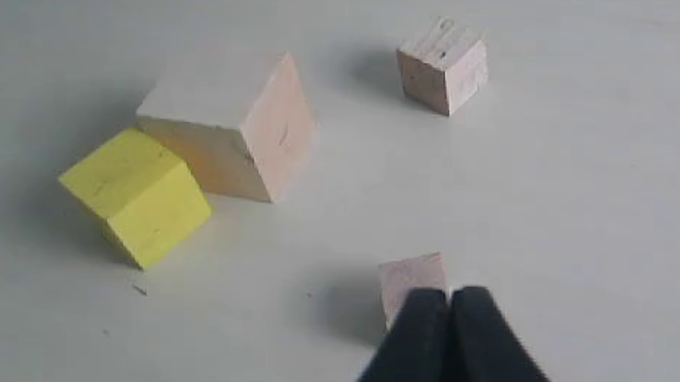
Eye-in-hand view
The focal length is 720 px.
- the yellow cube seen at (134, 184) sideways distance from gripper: 0.19m to the left
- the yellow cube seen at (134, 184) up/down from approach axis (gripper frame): 0.12m down
